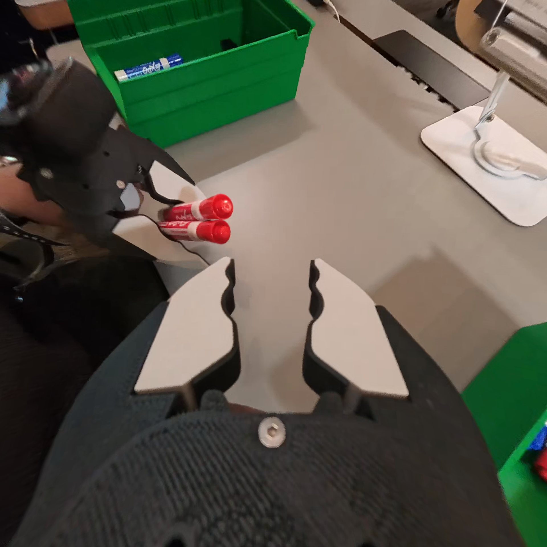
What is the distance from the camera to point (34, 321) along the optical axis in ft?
0.821

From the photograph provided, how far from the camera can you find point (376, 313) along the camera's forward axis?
9.0 centimetres

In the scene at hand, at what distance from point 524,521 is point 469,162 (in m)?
0.454

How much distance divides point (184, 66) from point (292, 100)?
0.210m

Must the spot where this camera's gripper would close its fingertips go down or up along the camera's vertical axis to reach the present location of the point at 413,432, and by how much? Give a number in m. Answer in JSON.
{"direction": "down", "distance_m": 0.045}

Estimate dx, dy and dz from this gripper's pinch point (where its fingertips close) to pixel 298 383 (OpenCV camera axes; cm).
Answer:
(2.8, 12.8, 10.6)

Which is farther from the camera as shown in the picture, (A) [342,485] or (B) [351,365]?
(B) [351,365]

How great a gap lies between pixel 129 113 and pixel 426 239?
431 millimetres

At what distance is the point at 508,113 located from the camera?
1.416 ft

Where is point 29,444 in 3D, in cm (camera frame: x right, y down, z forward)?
(-19.9, 14.0, 18.7)

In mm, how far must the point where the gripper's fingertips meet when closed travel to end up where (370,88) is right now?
492

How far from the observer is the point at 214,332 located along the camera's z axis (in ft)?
0.261

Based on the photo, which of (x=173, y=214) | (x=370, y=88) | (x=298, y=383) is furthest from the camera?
(x=370, y=88)

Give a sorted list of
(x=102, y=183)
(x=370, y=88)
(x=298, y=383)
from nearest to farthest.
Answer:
(x=102, y=183), (x=298, y=383), (x=370, y=88)

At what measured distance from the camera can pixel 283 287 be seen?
11.43 inches

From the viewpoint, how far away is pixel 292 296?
28.7cm

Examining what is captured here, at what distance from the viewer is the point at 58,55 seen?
42.9cm

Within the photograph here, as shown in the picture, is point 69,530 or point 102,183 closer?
point 69,530

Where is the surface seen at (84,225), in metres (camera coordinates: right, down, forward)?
(-0.144, -0.037, 0.175)

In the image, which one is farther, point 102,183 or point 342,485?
point 102,183

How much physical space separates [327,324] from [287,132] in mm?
397

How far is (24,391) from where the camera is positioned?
0.656ft

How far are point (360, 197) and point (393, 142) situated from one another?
0.449ft

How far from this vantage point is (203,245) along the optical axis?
1.002 ft

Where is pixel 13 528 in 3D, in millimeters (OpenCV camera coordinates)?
(-185, 181, 163)

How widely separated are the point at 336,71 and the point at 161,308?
0.574 metres

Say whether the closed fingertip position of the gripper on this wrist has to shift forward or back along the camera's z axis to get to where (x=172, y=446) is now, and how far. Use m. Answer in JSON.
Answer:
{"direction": "back", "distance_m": 0.098}
